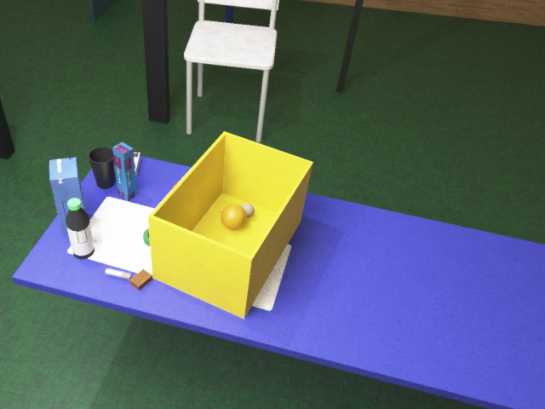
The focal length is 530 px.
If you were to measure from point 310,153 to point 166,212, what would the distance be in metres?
1.678

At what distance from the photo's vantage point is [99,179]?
5.003ft

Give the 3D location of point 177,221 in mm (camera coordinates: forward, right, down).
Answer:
(1346, -242, 45)

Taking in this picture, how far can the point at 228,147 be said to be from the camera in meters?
1.474

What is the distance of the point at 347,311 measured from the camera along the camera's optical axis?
4.381ft

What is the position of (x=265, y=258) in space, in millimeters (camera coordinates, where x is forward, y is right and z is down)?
(1263, -17, 128)

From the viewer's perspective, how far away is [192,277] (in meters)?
1.264

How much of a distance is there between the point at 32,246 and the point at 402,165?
1.860 m

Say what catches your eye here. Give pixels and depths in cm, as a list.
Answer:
- battery (118,273): 131.5 cm
- block (140,279): 130.8 cm
- cup (105,169): 149.5 cm

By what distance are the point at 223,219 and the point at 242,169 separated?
0.515 feet

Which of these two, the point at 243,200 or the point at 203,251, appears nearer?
the point at 203,251

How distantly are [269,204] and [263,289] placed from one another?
0.945 ft

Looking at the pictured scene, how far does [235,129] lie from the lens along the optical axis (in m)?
2.941

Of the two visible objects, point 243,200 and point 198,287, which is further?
point 243,200

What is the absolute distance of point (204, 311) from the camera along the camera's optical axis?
1.285 metres

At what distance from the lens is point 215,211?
153.4cm

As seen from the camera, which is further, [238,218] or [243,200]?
[243,200]

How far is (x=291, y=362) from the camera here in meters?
1.935
